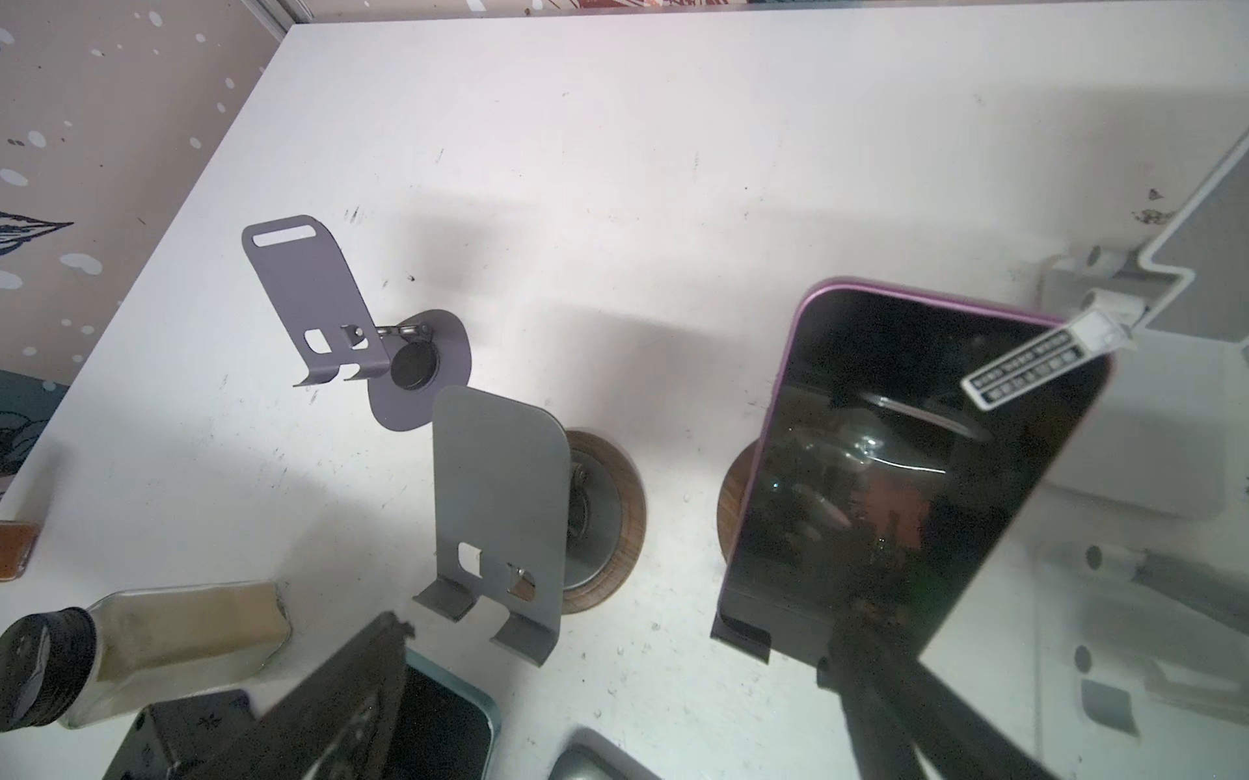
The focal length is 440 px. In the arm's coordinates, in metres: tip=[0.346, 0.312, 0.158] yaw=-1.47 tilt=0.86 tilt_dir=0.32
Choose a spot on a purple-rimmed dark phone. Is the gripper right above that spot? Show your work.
Purple-rimmed dark phone: pixel (906, 458)
Spot straight below the gripper: (687, 591)
Gap right in the picture ≈ 0.076 m
Gap up in the picture ≈ 0.040 m
Picture right, in the arm's axes = (cos(yaw), sin(yaw)) = (cos(-1.47), sin(-1.47)) = (0.101, -0.995)
Picture up, in the arm's axes = (-sin(yaw), cos(yaw)) = (0.995, 0.101)
Move = gap right · picture right + gap up · picture up = 0.076 · (0.101, -0.995) + 0.040 · (0.995, 0.101) = (0.047, -0.072) m
New position = tip + move = (0.346, 0.312) + (0.047, -0.072) = (0.393, 0.240) m
Distance to move = √(0.047² + (-0.072)²) = 0.086 m
Lined up (within 0.02 m)? 0.086 ≥ 0.02, so no
